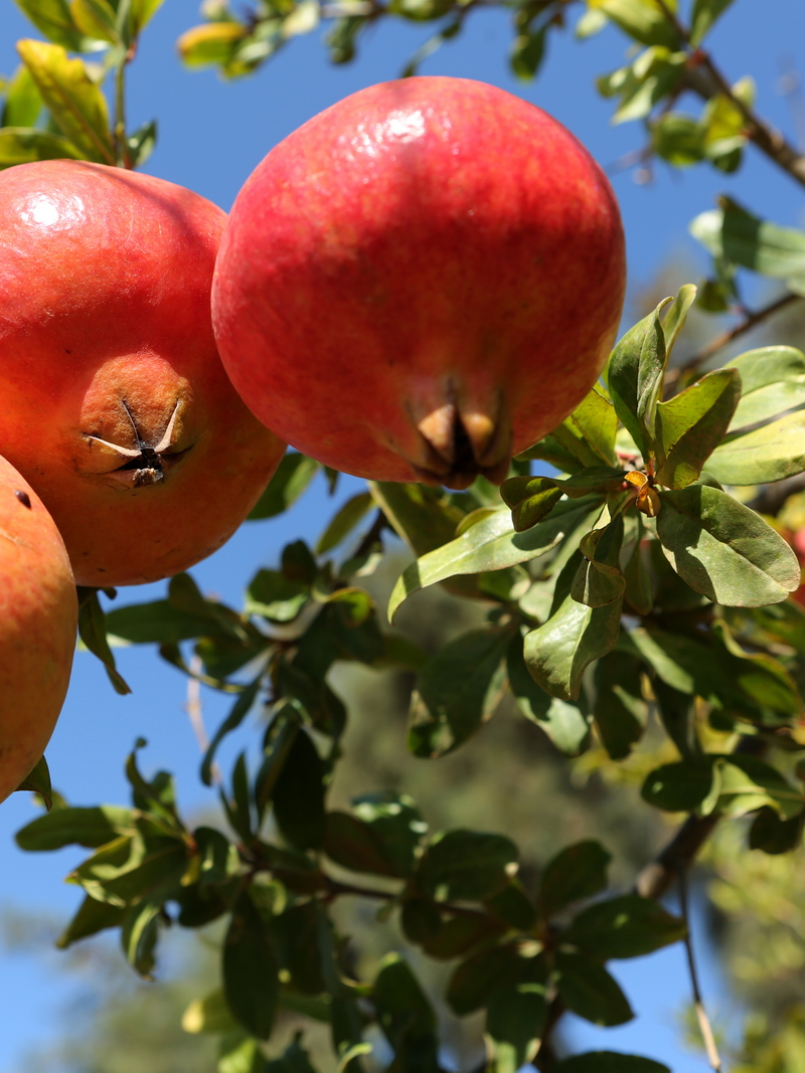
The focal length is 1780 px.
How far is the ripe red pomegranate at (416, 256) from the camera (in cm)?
33.8
